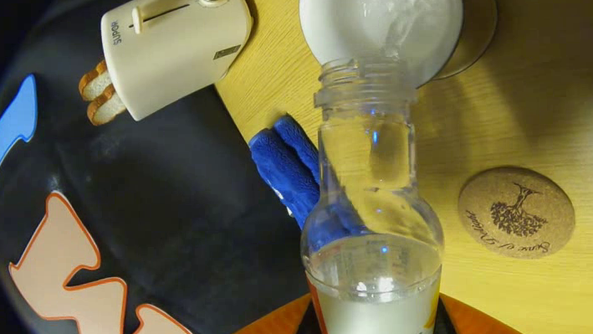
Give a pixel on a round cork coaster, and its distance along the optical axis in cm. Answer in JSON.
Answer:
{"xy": [517, 212], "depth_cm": 13.4}

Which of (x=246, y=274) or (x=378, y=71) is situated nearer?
(x=378, y=71)

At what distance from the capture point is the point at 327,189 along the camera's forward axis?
0.314 ft

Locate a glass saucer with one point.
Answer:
(477, 21)

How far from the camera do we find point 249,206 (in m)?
0.472

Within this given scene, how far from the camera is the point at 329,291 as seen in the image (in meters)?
0.089

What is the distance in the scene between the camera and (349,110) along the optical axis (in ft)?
0.283

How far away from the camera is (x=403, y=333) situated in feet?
0.263

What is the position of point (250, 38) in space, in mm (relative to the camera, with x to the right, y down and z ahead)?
(-66, -169, 284)

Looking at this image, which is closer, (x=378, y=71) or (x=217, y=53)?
(x=378, y=71)

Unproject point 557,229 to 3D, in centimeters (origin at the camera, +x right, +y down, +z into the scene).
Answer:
(17.0, 4.6, 11.0)

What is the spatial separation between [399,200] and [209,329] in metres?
0.480

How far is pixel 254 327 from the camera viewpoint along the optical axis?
0.099 m

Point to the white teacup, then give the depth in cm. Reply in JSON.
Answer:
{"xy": [379, 4], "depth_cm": 11.8}

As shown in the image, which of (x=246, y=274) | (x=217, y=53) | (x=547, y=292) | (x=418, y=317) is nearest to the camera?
(x=418, y=317)

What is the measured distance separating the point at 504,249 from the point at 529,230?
0.041 metres

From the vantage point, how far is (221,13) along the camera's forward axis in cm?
22.2

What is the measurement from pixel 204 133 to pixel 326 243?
1.384 ft

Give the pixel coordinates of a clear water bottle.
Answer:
(372, 218)

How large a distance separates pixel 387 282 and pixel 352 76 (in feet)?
0.265

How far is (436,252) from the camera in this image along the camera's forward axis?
0.084m
